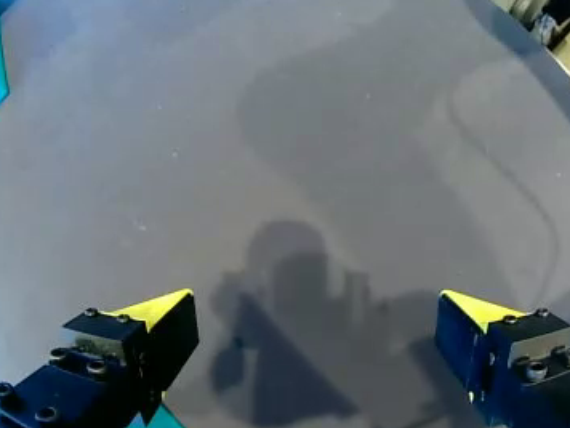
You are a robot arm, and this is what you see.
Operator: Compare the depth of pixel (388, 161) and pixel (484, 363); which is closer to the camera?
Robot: Pixel (484, 363).
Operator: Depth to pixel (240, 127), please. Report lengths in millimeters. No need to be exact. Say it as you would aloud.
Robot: Three hundred twenty-eight millimetres.
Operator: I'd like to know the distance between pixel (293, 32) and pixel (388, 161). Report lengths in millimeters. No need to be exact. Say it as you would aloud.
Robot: One hundred eighty-three millimetres.
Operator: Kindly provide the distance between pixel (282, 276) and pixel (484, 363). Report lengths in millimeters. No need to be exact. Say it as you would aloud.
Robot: Two hundred twenty-nine millimetres.
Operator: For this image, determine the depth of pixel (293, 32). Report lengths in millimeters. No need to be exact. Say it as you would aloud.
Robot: Three hundred forty-seven millimetres.
